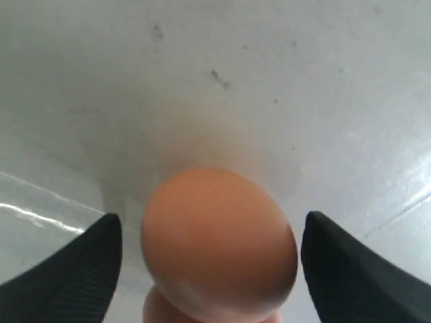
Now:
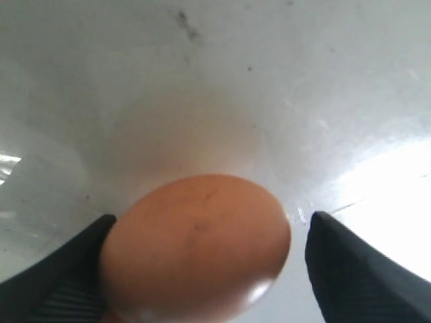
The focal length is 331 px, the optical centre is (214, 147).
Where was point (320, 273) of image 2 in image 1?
on the gripper
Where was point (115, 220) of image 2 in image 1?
on the gripper
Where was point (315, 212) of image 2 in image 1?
on the gripper
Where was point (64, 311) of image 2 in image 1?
on the gripper
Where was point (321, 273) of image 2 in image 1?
on the gripper
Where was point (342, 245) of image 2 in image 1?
on the gripper
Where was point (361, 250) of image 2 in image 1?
on the gripper
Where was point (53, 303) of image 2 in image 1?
on the gripper
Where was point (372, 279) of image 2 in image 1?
on the gripper
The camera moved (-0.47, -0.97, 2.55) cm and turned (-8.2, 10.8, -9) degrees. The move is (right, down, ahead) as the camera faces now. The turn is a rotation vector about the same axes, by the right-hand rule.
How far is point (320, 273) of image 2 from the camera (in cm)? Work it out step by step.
In image 1: it moves with the camera, so can't triangulate
Depth ≈ 10.5 cm
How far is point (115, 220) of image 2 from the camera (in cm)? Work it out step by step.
In image 1: it moves with the camera, so can't triangulate
Depth ≈ 11.1 cm
